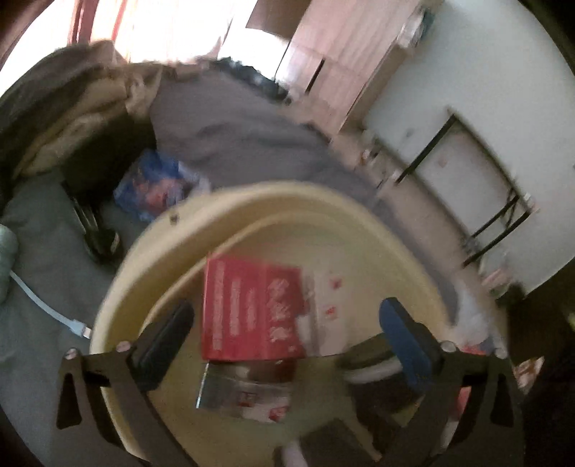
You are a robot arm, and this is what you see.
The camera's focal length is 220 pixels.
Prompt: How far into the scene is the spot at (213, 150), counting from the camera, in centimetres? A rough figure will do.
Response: 20 cm

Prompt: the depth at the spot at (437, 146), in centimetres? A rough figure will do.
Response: 148 cm

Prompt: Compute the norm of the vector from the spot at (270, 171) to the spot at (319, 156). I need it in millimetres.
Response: 79 mm

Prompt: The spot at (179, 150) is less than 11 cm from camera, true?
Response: No

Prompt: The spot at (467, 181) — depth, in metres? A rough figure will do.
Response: 1.42 m

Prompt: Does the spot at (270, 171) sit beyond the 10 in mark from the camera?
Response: No

